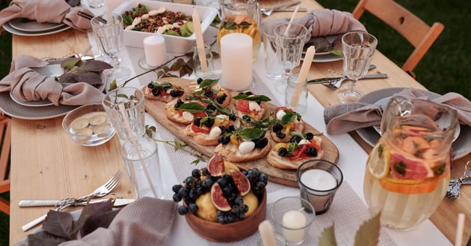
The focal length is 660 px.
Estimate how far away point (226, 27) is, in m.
1.578
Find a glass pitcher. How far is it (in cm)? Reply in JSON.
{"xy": [409, 162], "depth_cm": 103.2}
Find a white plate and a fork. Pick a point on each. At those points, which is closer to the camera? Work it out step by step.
White plate: at (50, 73), depth: about 155.1 cm
Fork: at (73, 201), depth: about 119.9 cm
Comparison: 119.9 < 155.1
Answer: fork
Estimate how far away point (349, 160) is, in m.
1.293
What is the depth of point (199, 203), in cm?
111.0
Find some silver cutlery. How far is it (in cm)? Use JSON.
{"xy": [56, 202], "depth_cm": 120.3}
